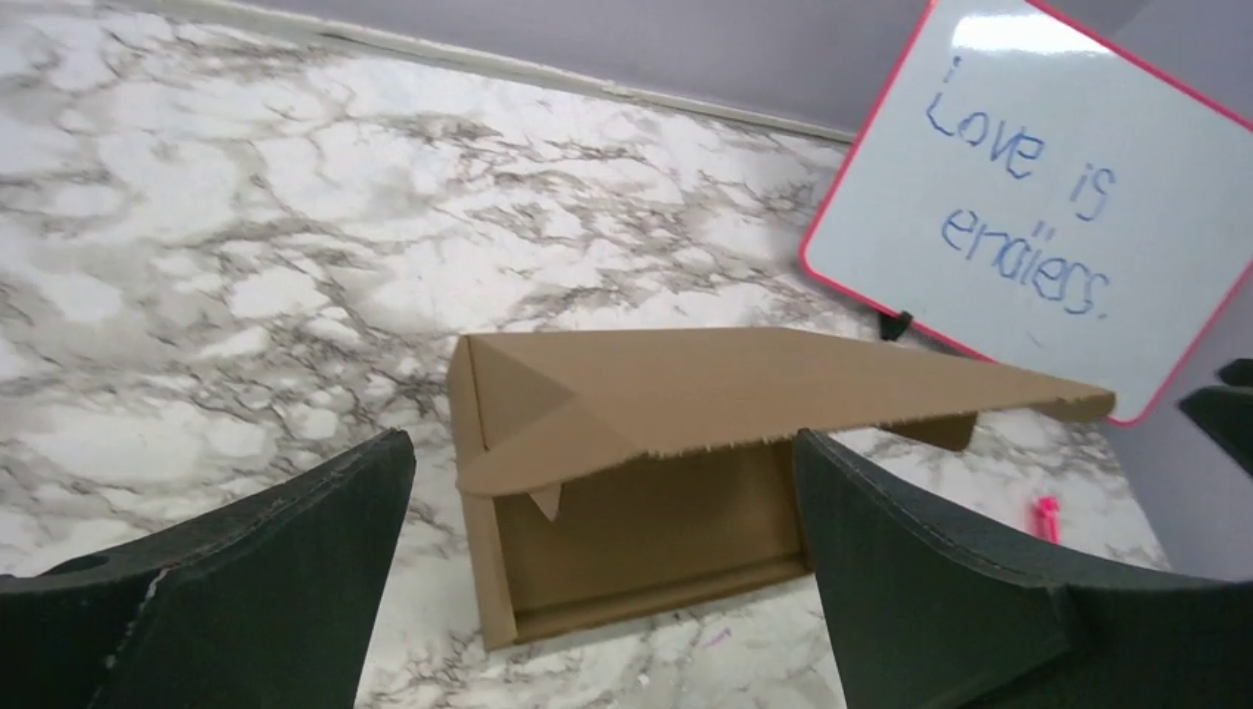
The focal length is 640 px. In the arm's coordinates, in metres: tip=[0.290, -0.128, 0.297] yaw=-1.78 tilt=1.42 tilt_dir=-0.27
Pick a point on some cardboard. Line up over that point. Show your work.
Cardboard: pixel (624, 429)
Spot straight below the gripper: (432, 625)
Error right in the image ≈ 0.023 m
Error up in the image ≈ 0.026 m
Image right, in the arm's axes = (cos(yaw), sin(yaw)) = (cos(-1.78), sin(-1.78)) = (-0.208, -0.978)
Image up, in the arm's axes = (-sin(yaw), cos(yaw)) = (0.978, -0.208)
Move = error right × image right + error up × image up = 0.023 × (-0.208, -0.978) + 0.026 × (0.978, -0.208) = (0.021, -0.028) m
Target = tip + move = (0.290, -0.128) + (0.021, -0.028) = (0.311, -0.156) m
Distance to move = √(0.021² + (-0.028)²) = 0.035 m
Lined up to begin with (within 0.02 m)? 0.035 ≥ 0.02, so no
